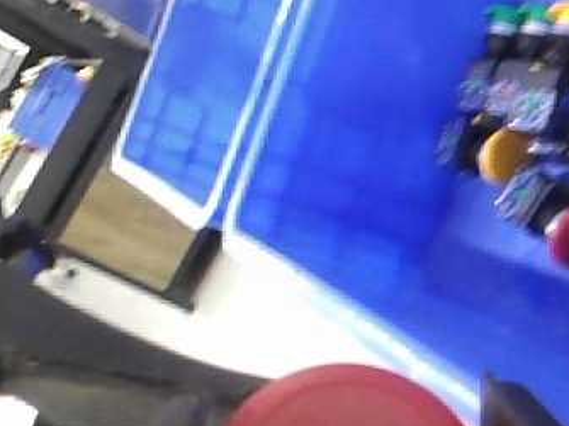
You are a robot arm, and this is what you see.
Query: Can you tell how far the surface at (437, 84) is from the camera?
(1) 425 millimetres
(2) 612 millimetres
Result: (2) 612 millimetres
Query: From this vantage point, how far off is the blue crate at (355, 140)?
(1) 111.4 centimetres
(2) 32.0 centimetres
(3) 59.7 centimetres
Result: (3) 59.7 centimetres
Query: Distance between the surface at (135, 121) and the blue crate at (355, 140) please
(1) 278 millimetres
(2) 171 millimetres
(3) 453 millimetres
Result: (3) 453 millimetres
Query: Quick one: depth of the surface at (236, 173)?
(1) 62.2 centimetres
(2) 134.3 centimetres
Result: (1) 62.2 centimetres
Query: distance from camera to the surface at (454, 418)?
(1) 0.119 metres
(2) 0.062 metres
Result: (1) 0.119 metres
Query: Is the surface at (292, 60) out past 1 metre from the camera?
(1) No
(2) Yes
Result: (1) No
